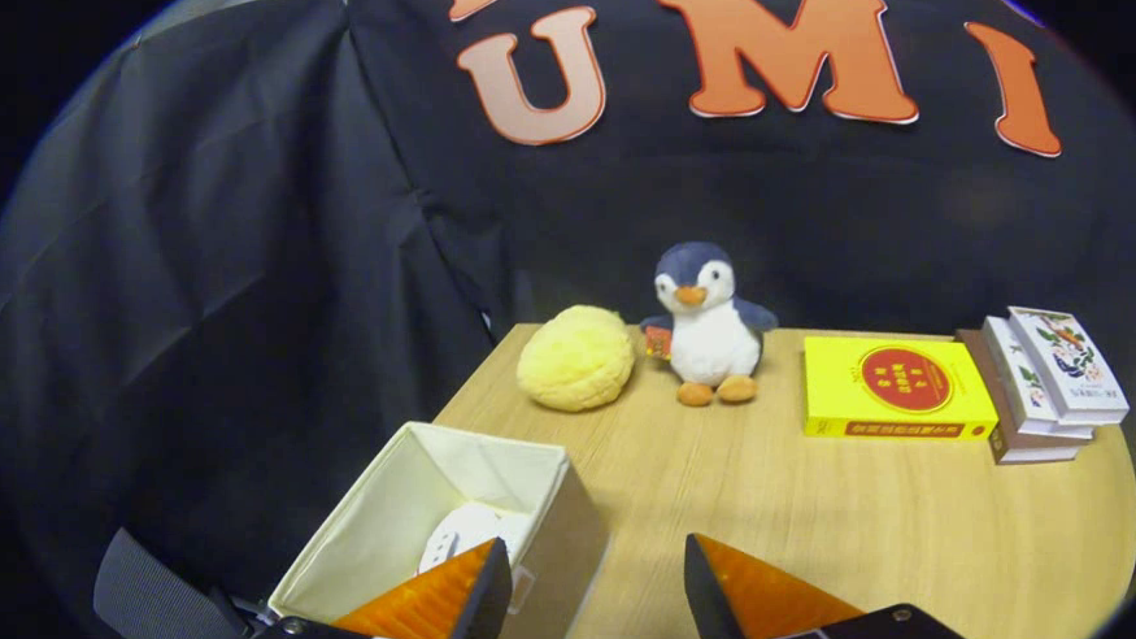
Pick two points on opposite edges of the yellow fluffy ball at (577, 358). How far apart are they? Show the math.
Real size ~ 15.0 cm
Edges: (527, 341), (630, 377)
Size in pixels = sqrt((630 - 527)**2 + (377 - 341)**2) = 109 px
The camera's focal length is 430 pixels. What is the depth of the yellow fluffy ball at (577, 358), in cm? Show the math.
Depth = focal length * real size / size in pixels = 430 * 15.0 / 109 = 59.2 cm
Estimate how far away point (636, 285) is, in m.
0.861
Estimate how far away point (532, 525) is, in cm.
26.8
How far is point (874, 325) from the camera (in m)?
0.643
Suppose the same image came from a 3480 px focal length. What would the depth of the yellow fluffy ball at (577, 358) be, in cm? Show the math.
Depth = focal length * real size / size in pixels = 3480 * 15.0 / 109 = 478.9 cm
